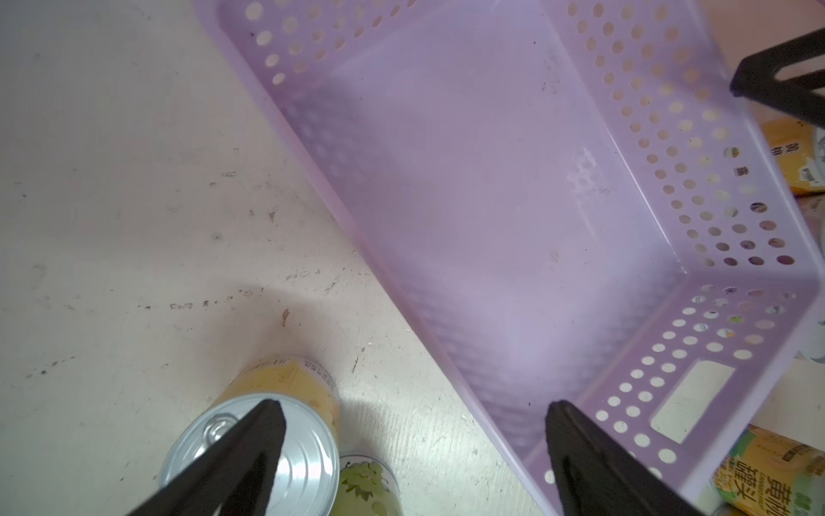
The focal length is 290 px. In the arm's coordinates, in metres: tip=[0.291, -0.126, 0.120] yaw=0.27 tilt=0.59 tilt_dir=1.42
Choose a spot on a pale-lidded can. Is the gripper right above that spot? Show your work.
Pale-lidded can: at (368, 495)
Where the gripper would land: (372, 340)
Offset right in the image ≈ -0.007 m
Offset up in the image ≈ -0.074 m
Image right, in the arm's axes = (cos(yaw), sin(yaw)) = (cos(0.27), sin(0.27)) = (0.964, 0.267)
Image up, in the arm's axes = (-sin(yaw), cos(yaw)) = (-0.267, 0.964)
Move = offset right * image right + offset up * image up = -0.007 * (0.964, 0.267) + (-0.074) * (-0.267, 0.964) = (0.013, -0.073) m
Target = tip + move = (0.291, -0.126) + (0.013, -0.073) = (0.304, -0.199) m
Distance to move = sqrt(0.013^2 + (-0.073)^2) = 0.074 m
Lined up (within 0.02 m)? 0.074 >= 0.02, so no
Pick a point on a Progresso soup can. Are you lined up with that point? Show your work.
Progresso soup can: at (290, 380)
Where the gripper would land: (372, 340)
Offset right in the image ≈ -0.048 m
Offset up in the image ≈ -0.009 m
Image right, in the arm's axes = (cos(yaw), sin(yaw)) = (cos(0.27), sin(0.27)) = (0.964, 0.267)
Image up, in the arm's axes = (-sin(yaw), cos(yaw)) = (-0.267, 0.964)
Move = offset right * image right + offset up * image up = -0.048 * (0.964, 0.267) + (-0.009) * (-0.267, 0.964) = (-0.044, -0.021) m
Target = tip + move = (0.291, -0.126) + (-0.044, -0.021) = (0.247, -0.147) m
Distance to move = sqrt((-0.044)^2 + (-0.021)^2) = 0.049 m
Lined up (within 0.02 m)? 0.049 >= 0.02, so no
